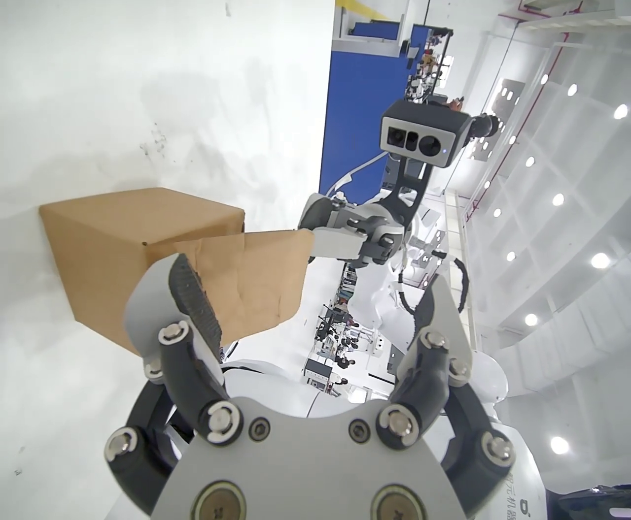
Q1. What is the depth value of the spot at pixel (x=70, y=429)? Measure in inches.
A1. 6.3

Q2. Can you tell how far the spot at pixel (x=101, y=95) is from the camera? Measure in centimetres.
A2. 12.6

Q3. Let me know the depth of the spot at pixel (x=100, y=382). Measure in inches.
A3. 7.1

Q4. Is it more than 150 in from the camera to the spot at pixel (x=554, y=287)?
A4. Yes.

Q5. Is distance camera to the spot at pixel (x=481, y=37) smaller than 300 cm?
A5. No.

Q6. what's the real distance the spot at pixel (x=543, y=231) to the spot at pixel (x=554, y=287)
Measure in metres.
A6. 1.314

